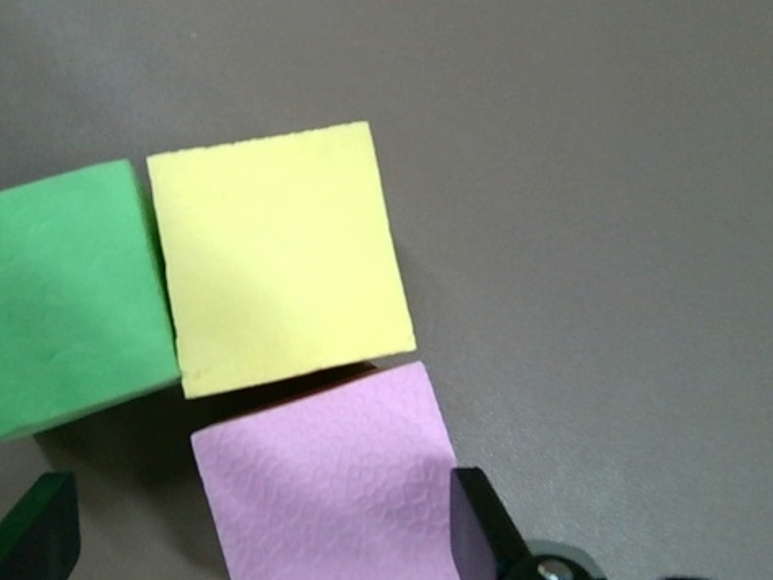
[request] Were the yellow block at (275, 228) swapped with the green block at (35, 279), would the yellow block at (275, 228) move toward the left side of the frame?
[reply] yes
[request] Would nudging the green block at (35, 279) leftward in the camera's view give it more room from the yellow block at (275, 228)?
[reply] yes
